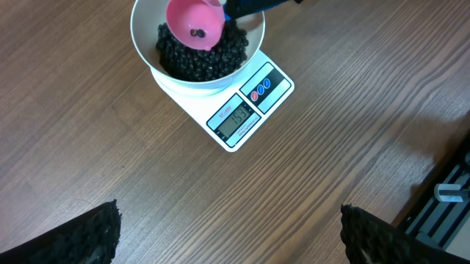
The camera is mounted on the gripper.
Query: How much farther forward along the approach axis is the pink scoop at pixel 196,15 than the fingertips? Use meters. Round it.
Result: 0.25 m
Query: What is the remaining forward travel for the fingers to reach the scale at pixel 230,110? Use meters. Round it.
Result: 0.27 m
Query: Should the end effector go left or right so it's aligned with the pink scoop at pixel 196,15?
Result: Left
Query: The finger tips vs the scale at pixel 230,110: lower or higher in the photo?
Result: Lower
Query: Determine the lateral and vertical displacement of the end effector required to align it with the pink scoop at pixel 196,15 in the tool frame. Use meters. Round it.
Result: Left by 0.05 m, up by 0.07 m
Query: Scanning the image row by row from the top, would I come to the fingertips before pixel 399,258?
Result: Yes
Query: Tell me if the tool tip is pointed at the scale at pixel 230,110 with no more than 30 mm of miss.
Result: No
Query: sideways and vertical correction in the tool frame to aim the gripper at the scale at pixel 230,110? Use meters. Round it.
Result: Left by 0.01 m, down by 0.06 m
